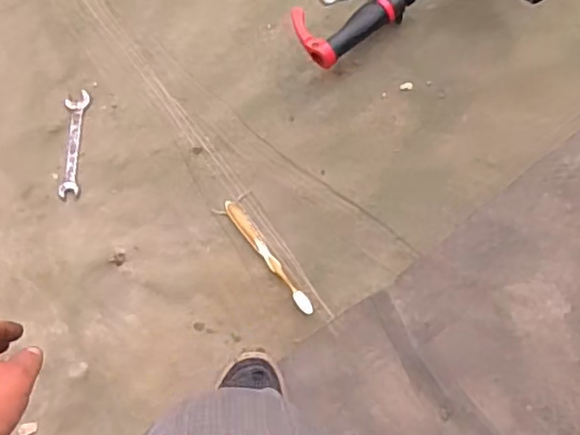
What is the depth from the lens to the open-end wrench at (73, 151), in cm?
80.9
